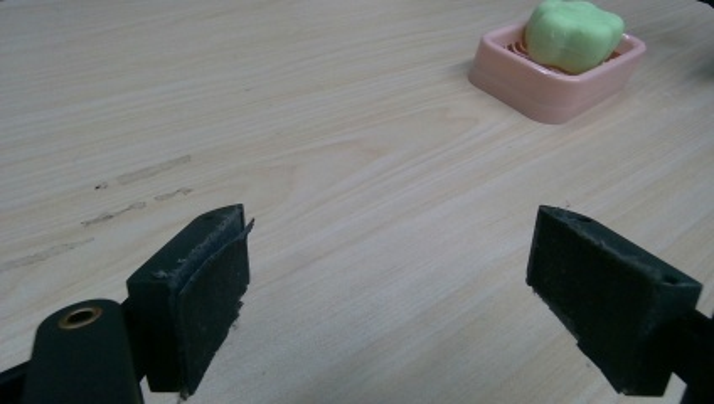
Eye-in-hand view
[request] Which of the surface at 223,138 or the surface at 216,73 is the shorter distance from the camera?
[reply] surface at 223,138
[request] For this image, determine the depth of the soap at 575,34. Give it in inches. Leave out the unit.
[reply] 10.1
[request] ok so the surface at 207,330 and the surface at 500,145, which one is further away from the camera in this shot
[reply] surface at 500,145
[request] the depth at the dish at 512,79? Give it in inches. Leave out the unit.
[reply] 10.4
